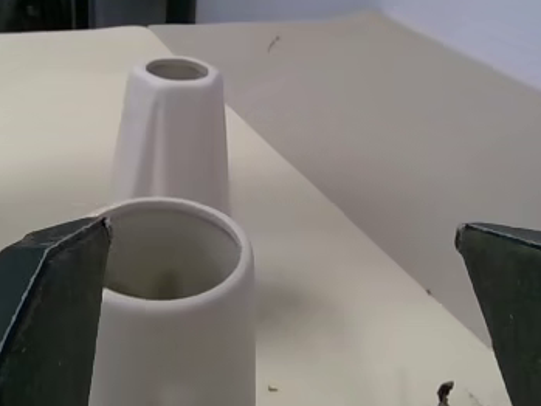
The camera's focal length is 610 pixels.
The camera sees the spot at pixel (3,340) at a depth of 0.06 meters.
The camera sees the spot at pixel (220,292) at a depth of 0.17 meters.
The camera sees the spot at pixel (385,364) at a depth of 0.34 meters.
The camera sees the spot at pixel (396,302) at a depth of 0.39 meters.
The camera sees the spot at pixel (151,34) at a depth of 0.80 meters.
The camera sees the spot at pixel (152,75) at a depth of 0.28 meters.
